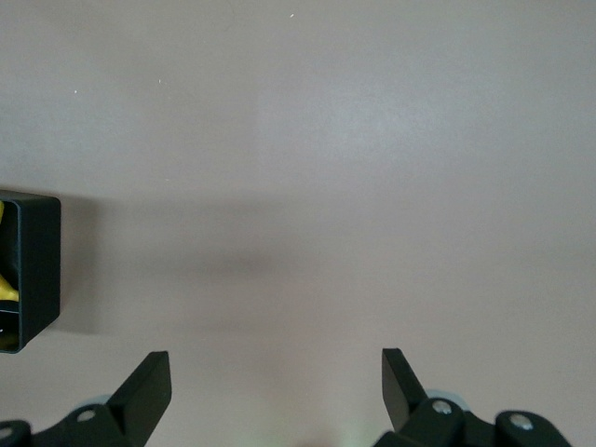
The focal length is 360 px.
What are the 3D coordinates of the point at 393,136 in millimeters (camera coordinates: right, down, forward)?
(149, -142, 576)

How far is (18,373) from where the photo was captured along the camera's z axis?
26.48 inches

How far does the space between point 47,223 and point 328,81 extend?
0.501 meters

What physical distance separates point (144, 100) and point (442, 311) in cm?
61.3

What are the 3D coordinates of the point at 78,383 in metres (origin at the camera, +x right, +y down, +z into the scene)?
(-0.418, 0.299, 0.673)

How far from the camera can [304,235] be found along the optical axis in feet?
2.000

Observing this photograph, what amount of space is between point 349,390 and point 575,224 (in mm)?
483

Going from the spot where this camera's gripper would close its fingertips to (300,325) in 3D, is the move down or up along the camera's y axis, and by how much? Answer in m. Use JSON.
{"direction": "down", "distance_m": 0.119}

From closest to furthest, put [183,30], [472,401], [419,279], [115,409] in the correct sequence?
[115,409]
[183,30]
[419,279]
[472,401]

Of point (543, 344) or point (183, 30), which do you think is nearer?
point (183, 30)

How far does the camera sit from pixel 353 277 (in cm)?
62.1

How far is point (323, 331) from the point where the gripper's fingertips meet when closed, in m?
0.497

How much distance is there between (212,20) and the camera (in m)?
0.551

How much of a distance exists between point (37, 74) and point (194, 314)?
46.9cm

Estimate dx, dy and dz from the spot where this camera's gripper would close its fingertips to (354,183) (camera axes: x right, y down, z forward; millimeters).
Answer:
(99, -127, 428)

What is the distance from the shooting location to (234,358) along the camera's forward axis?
655 mm

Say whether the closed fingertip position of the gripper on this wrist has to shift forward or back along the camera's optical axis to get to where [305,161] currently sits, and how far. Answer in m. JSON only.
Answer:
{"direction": "forward", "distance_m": 0.423}

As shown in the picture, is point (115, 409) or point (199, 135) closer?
point (115, 409)

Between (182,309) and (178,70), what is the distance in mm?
403

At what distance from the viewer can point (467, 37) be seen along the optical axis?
0.546 meters

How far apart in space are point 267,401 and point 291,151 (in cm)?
46.1

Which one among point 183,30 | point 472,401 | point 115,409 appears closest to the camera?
point 115,409

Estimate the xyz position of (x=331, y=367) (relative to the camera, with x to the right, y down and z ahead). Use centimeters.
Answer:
(5.7, 25.9, 65.4)

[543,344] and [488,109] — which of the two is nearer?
[488,109]

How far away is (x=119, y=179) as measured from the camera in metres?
0.601

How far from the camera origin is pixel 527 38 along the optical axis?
54.4cm

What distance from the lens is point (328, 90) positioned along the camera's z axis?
1.857ft
